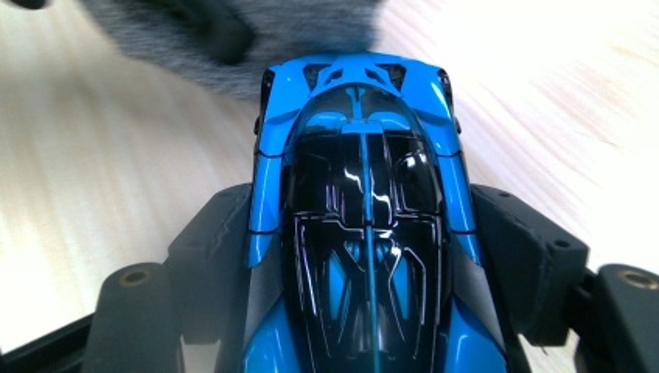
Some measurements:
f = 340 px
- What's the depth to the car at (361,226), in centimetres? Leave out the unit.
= 7.2
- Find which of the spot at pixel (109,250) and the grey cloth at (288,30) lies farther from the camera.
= spot at pixel (109,250)
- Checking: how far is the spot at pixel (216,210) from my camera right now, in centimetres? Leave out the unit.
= 7.7
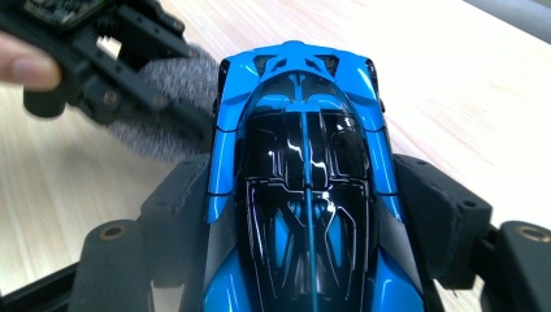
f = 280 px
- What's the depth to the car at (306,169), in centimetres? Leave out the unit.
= 7.5
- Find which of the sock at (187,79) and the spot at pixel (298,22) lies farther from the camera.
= spot at pixel (298,22)
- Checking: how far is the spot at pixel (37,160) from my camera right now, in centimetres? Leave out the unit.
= 22.9
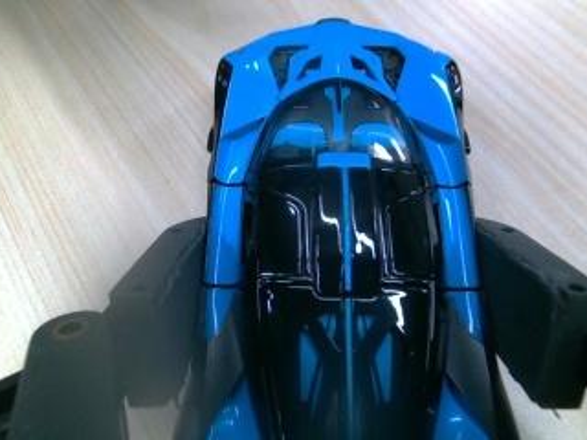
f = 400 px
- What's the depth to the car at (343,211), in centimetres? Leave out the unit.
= 7.5
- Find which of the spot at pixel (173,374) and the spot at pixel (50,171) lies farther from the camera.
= spot at pixel (50,171)
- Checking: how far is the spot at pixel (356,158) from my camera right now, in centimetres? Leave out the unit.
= 7.9
